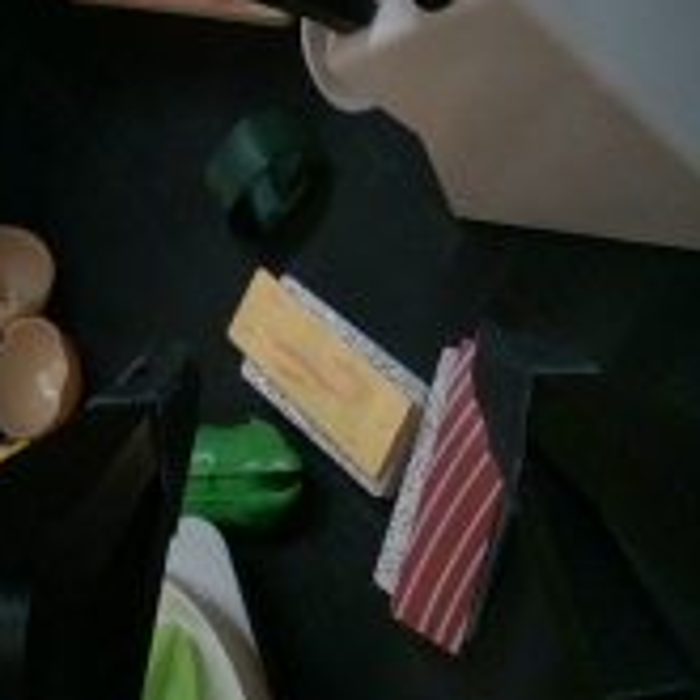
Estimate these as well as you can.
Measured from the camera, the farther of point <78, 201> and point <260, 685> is point <78, 201>.
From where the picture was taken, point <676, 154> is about 19.9 centimeters away.
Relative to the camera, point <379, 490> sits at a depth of 26.0 centimeters.
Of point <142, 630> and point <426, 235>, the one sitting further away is point <426, 235>.
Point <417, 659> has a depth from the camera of 26.5 centimeters.
